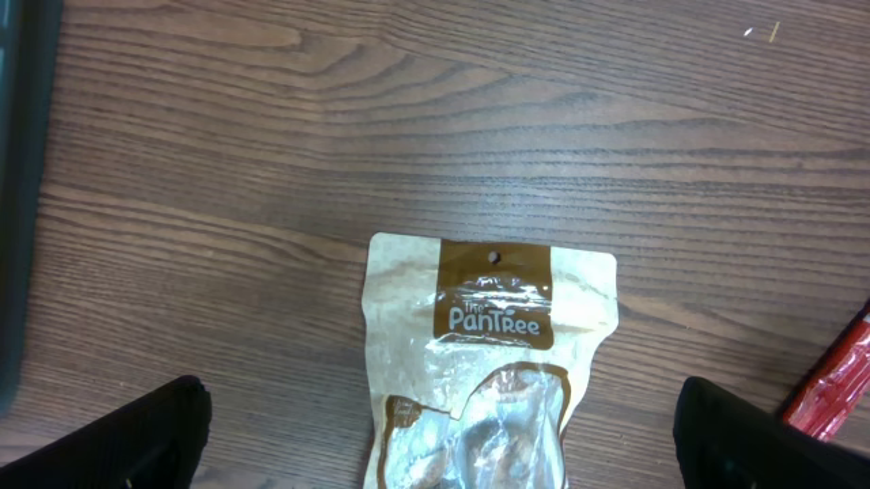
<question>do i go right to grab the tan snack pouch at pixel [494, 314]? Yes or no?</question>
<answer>Yes.</answer>
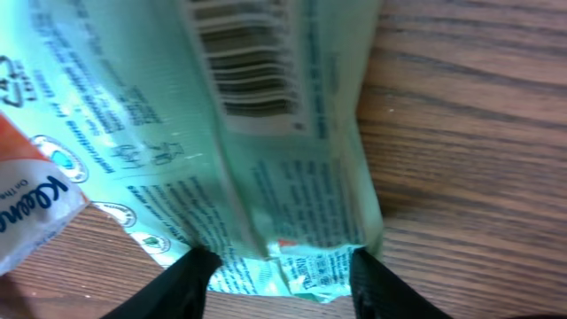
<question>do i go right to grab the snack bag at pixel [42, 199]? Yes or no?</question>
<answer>No.</answer>
